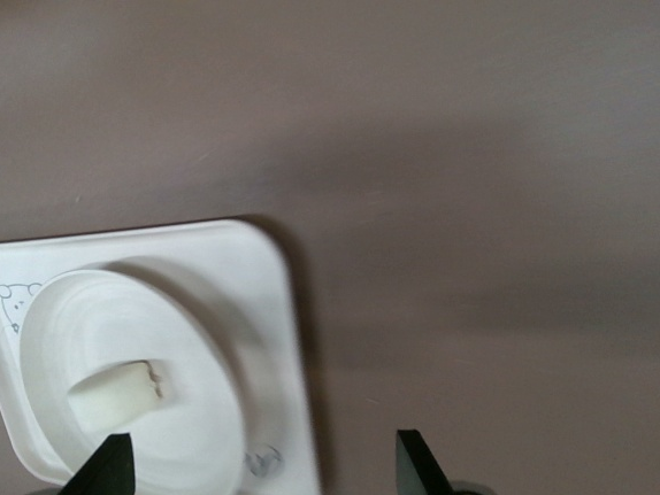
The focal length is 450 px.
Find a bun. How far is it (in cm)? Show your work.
Location: (114, 396)
Endpoints: (77, 417), (155, 374)
Size in the image = √((155 − 77)² + (417 − 374)²) = 89 px
True size ≈ 6.4 cm
Depth = focal length × true size ÷ size in the image = 450 × 6.4 ÷ 89 = 32.4 cm
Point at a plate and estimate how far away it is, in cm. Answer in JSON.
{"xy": [54, 308], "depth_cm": 35.7}
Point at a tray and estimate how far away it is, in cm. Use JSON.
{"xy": [270, 270], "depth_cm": 26.7}
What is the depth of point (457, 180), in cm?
21.3
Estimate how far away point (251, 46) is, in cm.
23.6
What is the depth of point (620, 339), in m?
0.204
